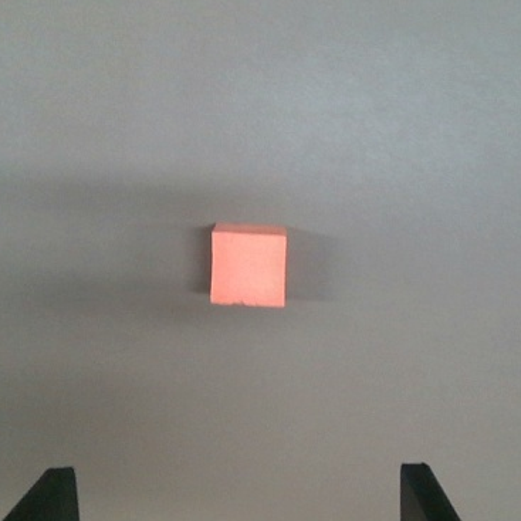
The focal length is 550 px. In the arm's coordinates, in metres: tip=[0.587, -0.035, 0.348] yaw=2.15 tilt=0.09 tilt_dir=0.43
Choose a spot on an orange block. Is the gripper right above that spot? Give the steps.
Orange block: pixel (249, 251)
Going straight down, the gripper lands at: (264, 272)
Offset right in the image ~ -0.013 m
Offset up in the image ~ 0.017 m
Image right, in the arm's axes = (cos(yaw), sin(yaw)) = (cos(2.15), sin(2.15)) = (-0.547, 0.837)
Image up, in the arm's axes = (-sin(yaw), cos(yaw)) = (-0.837, -0.547)
Move = offset right * image right + offset up * image up = -0.013 * (-0.547, 0.837) + 0.017 * (-0.837, -0.547) = (-0.007, -0.020) m
Goal = tip + move = (0.587, -0.035) + (-0.007, -0.020) = (0.580, -0.055) m
Length of the move = sqrt((-0.007)**2 + (-0.020)**2) = 0.021 m
Lined up (within 0.02 m)? 0.021 >= 0.02, so no
